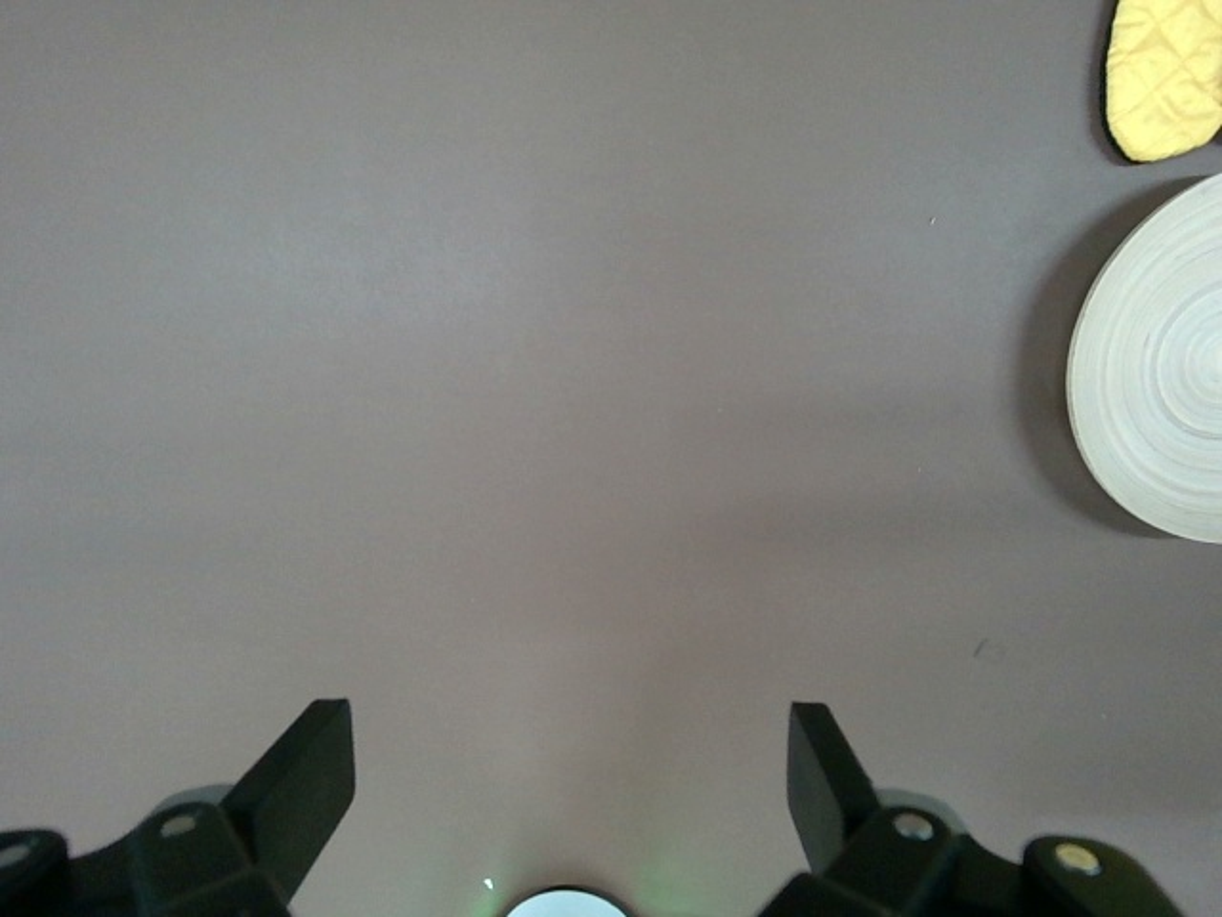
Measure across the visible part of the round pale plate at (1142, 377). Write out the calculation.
True size: about 23.9 cm
Opposite edges: (1144, 222), (1144, 518)
Apparent size = 518 - 222 = 296 px
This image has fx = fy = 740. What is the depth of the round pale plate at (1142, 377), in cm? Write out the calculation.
Distance = focal length * true size / apparent size = 740 * 23.9 / 296 = 59.8 cm
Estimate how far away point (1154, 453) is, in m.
0.608
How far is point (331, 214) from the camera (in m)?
0.600
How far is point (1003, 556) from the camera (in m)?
0.651
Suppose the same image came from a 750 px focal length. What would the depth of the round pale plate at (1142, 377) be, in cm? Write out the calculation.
Distance = focal length * true size / apparent size = 750 * 23.9 / 296 = 60.6 cm
